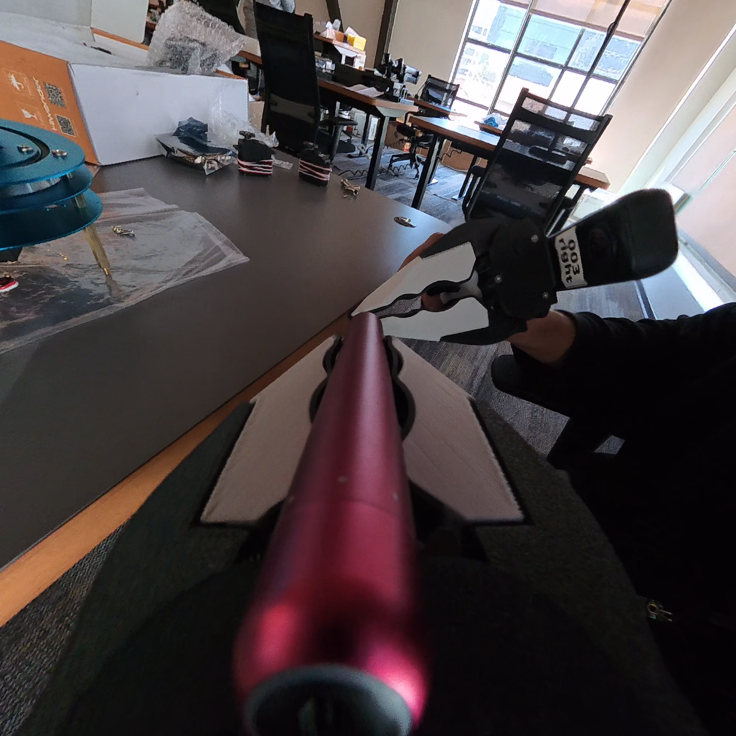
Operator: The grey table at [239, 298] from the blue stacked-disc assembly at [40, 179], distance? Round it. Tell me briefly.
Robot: Straight line: 5 inches.
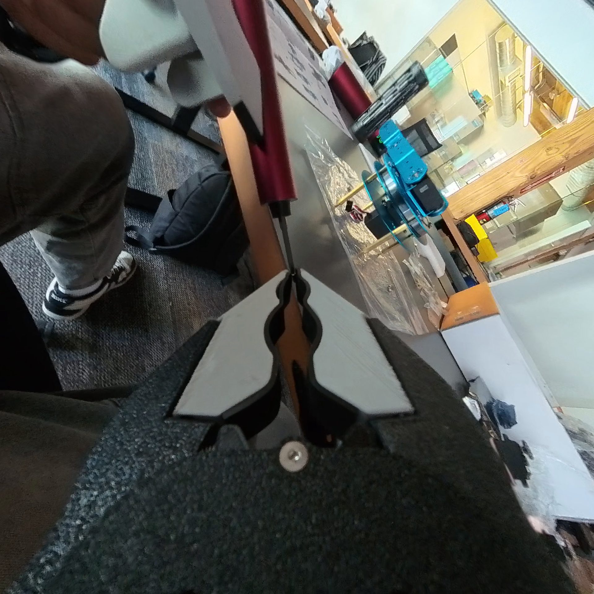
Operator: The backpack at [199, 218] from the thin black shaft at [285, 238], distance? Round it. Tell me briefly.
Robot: Straight line: 30 inches.
